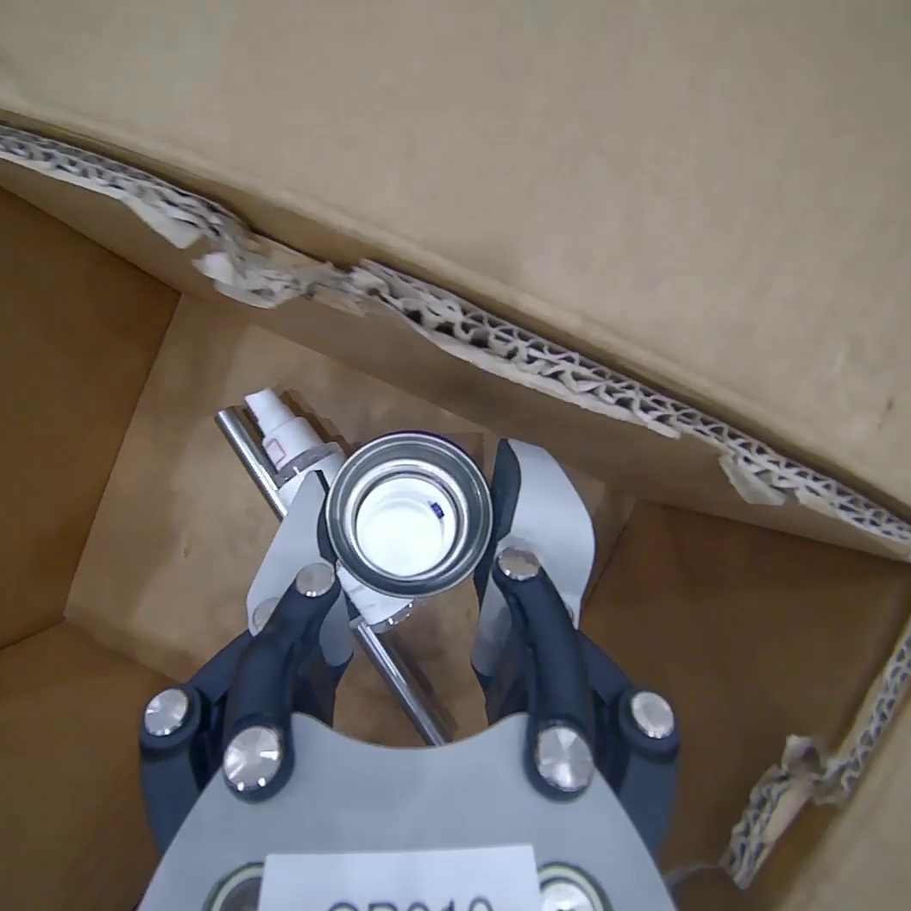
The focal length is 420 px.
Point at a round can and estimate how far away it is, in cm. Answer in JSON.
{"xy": [408, 504], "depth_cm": 10.0}
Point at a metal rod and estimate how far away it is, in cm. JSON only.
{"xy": [404, 687], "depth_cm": 23.8}
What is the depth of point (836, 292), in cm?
8.0
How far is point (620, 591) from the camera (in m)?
0.22
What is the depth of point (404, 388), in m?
0.24
